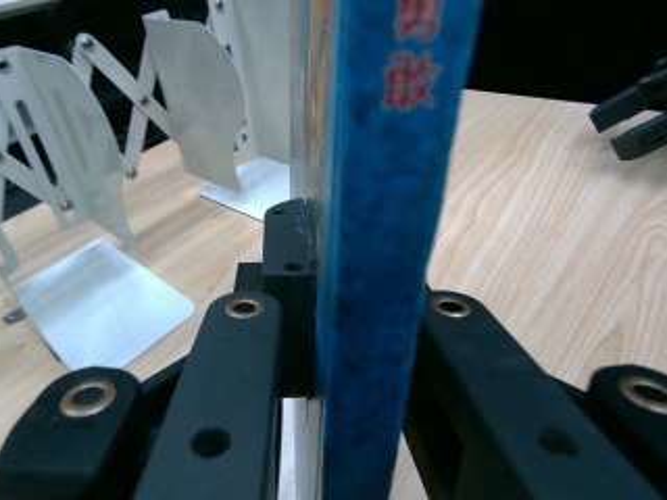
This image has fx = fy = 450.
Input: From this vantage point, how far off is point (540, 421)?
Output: The depth of point (540, 421) is 5.6 centimetres.
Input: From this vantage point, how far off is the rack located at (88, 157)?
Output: The depth of the rack located at (88, 157) is 29.9 centimetres.
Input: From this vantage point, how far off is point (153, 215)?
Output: The depth of point (153, 215) is 39.5 centimetres.
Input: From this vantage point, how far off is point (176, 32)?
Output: The depth of point (176, 32) is 31.8 centimetres.
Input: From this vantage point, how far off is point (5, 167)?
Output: The depth of point (5, 167) is 29.0 centimetres.
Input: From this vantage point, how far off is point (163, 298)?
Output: The depth of point (163, 298) is 30.3 centimetres.
